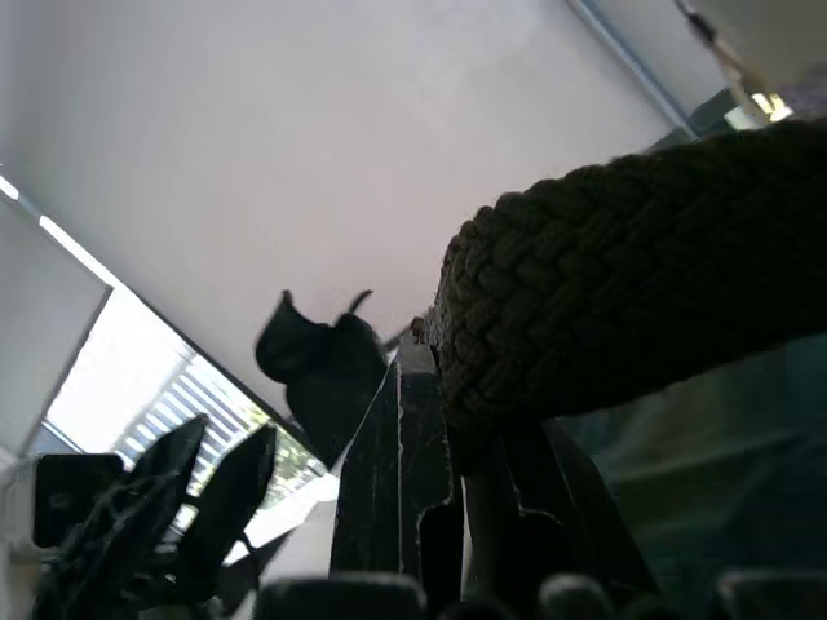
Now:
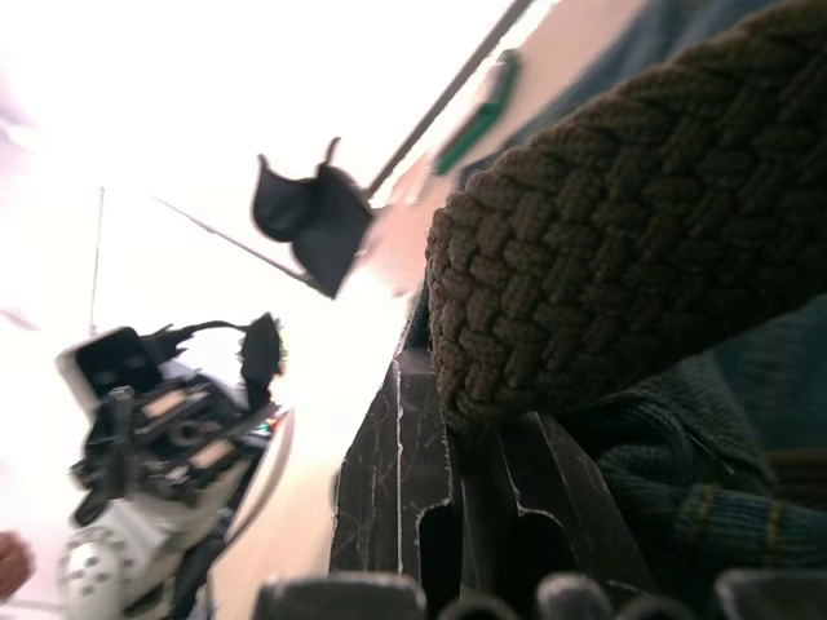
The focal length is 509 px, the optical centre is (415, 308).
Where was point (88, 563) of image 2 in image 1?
out of view
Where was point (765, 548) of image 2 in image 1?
on the gripper
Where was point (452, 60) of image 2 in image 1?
hidden
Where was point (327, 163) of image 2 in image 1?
[351, 314]
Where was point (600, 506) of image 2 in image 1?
on the gripper
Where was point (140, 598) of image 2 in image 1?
out of view
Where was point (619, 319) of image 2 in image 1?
on the gripper
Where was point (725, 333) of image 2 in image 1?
on the gripper
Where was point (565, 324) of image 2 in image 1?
on the gripper
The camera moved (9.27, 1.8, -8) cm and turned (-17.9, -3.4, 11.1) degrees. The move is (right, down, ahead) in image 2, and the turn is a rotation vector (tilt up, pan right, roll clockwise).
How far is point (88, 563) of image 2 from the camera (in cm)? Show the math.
In image 1: out of view, so can't triangulate
Depth by eye ≈ 28.4 cm
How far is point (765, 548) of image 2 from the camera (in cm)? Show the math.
In image 1: it moves with the camera, so can't triangulate
Depth by eye ≈ 7.1 cm
